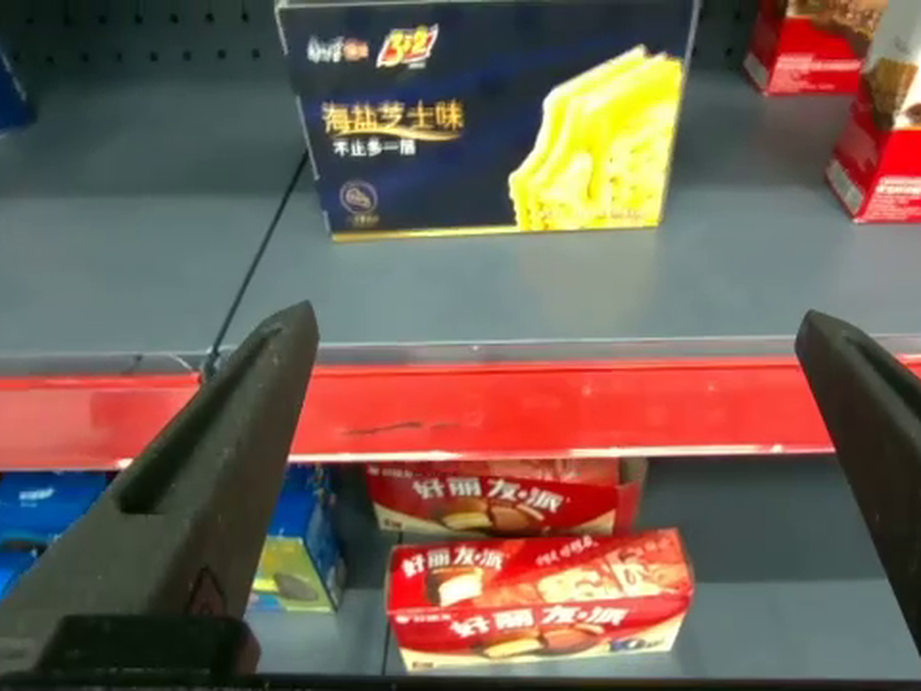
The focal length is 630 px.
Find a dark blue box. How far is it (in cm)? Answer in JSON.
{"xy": [492, 125], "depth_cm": 27.5}
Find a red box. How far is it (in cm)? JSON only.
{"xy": [540, 586], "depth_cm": 49.6}
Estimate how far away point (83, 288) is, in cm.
27.9
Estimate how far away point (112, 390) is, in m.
0.245
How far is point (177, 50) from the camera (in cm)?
44.5
